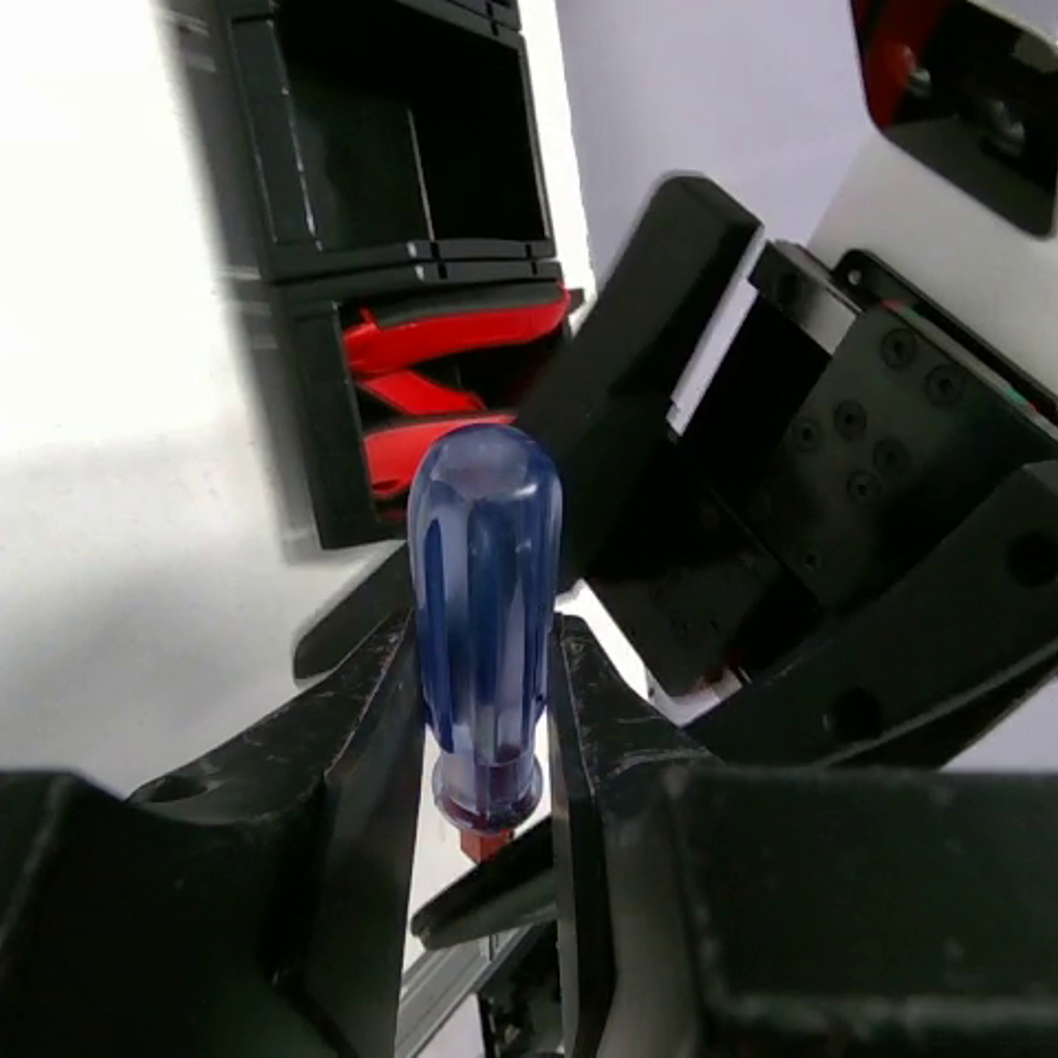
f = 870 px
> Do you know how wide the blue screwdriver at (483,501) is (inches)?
About 0.7 in.
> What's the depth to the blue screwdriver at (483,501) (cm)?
The camera is 10.5 cm from the blue screwdriver at (483,501).
